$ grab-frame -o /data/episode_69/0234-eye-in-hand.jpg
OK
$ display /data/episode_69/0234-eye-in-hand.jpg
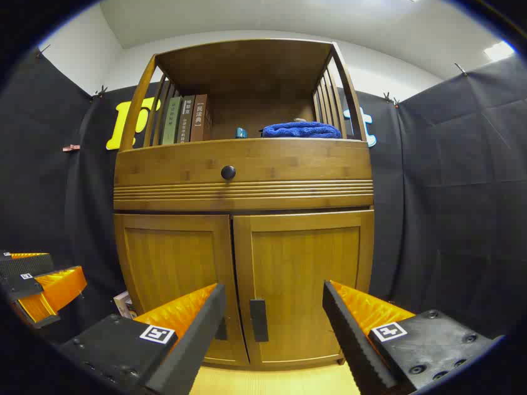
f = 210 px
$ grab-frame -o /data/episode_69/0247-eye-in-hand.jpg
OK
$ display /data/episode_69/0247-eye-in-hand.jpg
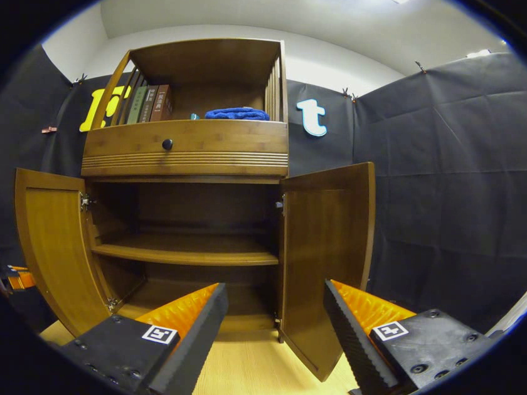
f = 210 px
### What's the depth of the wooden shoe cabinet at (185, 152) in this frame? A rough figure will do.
approximately 404 millimetres

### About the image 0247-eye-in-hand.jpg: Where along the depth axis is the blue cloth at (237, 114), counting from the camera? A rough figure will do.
approximately 506 millimetres

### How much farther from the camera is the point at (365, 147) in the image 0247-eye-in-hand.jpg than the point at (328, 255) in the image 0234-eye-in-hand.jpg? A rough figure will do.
721 millimetres

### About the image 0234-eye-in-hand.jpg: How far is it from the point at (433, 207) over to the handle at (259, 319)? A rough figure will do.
approximately 901 millimetres

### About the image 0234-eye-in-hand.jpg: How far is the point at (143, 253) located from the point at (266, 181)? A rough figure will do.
approximately 316 millimetres

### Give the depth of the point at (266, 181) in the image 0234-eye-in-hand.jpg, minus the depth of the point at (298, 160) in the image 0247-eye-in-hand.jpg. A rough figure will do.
-658 millimetres

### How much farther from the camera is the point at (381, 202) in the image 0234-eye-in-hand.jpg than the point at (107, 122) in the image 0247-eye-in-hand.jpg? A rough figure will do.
368 millimetres

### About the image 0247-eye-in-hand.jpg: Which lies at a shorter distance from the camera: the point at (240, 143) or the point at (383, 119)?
the point at (240, 143)

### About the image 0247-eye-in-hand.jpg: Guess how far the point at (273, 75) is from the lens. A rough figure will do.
approximately 582 millimetres

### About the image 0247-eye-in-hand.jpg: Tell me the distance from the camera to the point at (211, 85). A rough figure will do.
approximately 719 millimetres

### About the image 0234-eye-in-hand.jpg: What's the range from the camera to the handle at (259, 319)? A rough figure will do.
approximately 337 millimetres

